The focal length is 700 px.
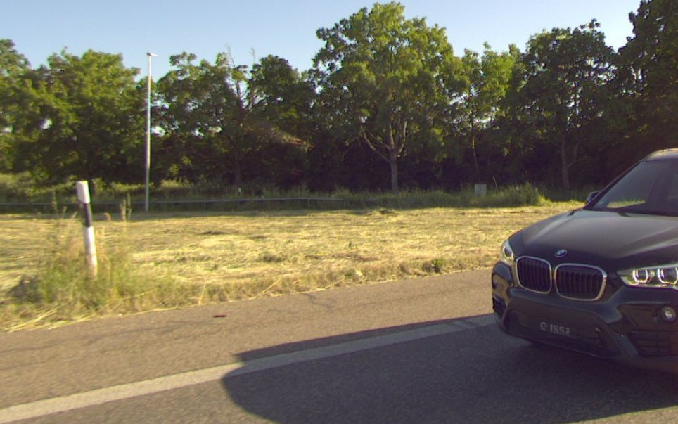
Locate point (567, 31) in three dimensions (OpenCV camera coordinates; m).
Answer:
(16.20, -12.29, 47.17)

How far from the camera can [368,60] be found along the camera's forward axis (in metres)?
48.1

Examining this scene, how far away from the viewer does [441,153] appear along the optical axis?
2212 inches

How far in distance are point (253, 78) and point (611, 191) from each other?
49.5 metres

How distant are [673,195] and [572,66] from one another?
132 feet

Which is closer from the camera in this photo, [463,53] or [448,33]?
[448,33]

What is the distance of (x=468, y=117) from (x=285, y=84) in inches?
559

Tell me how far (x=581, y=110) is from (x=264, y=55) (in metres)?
21.4

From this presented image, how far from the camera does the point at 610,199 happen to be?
6069mm

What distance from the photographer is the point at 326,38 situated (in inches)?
1814

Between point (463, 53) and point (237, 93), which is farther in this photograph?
point (463, 53)

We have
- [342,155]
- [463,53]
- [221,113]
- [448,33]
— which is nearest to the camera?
[448,33]

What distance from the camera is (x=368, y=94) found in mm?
45772

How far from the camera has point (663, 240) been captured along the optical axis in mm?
4540

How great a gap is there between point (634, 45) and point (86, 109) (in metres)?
38.7

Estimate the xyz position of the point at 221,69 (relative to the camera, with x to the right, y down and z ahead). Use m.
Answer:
(-8.13, -9.66, 50.12)

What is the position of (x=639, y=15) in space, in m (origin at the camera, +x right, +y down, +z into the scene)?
(19.74, -12.40, 43.11)

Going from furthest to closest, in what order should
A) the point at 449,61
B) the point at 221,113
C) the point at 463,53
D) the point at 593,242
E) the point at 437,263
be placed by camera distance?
the point at 463,53 > the point at 221,113 > the point at 449,61 > the point at 437,263 > the point at 593,242

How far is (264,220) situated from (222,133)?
1854 cm

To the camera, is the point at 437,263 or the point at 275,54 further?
the point at 275,54

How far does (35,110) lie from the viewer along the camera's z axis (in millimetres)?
54088

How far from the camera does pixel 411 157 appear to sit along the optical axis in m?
59.2

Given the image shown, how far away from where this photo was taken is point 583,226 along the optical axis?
5051 millimetres
